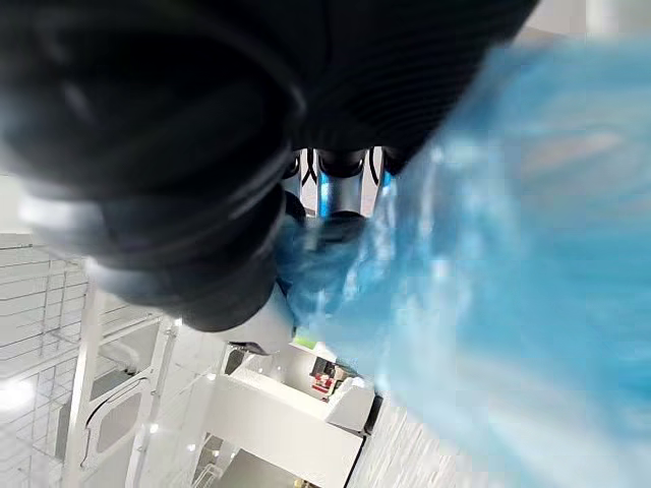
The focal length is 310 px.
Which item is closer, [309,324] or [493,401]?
[493,401]

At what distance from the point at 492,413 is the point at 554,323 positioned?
0.023 meters

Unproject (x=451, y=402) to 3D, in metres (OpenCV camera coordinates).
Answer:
(0.030, 0.032, 0.067)

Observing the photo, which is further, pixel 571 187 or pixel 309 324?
pixel 309 324

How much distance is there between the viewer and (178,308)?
65 millimetres

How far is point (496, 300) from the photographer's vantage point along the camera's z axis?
6.7 cm

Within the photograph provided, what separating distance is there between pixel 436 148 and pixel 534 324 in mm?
44

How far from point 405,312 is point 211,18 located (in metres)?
0.066

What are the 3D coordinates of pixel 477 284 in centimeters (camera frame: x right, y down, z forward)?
(3.6, 0.6, 6.9)

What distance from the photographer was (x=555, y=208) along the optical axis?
0.210 feet

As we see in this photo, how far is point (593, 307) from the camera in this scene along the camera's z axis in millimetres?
61

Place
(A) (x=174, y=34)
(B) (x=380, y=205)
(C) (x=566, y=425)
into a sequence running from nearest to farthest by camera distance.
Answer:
(A) (x=174, y=34) < (C) (x=566, y=425) < (B) (x=380, y=205)

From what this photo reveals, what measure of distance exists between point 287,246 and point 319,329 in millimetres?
27

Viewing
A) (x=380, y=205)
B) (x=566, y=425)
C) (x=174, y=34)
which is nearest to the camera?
(x=174, y=34)

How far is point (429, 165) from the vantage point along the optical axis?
0.242 ft

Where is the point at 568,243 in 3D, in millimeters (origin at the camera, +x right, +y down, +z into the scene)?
(52, -3, 63)

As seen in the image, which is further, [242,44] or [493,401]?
[493,401]

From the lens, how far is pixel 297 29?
4.2 cm

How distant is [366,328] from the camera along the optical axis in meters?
0.077

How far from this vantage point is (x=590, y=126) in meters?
0.060

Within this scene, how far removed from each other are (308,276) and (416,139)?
46mm

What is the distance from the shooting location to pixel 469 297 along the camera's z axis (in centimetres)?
6.9

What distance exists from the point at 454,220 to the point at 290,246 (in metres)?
0.046
